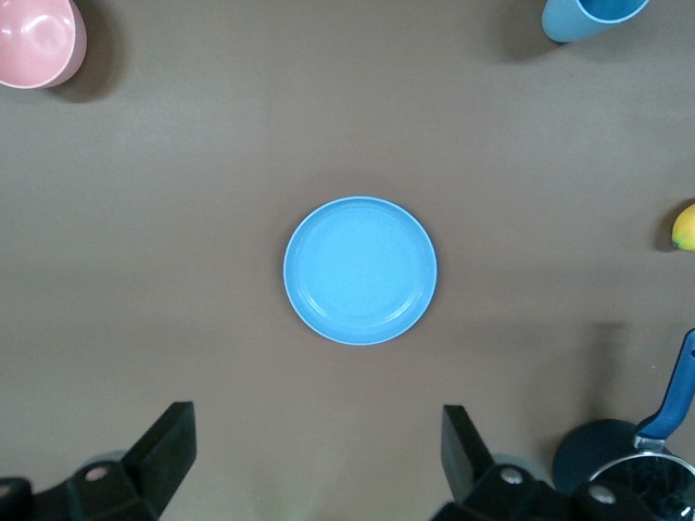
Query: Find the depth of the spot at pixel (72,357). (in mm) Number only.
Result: 613
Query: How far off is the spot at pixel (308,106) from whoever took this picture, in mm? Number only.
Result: 530
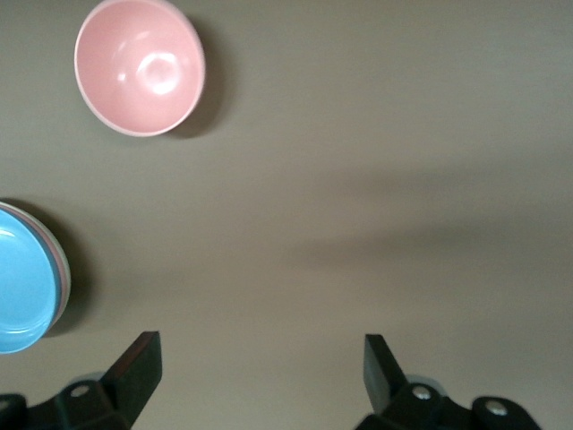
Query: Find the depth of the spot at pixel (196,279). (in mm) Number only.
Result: 469
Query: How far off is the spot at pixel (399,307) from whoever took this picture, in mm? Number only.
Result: 457
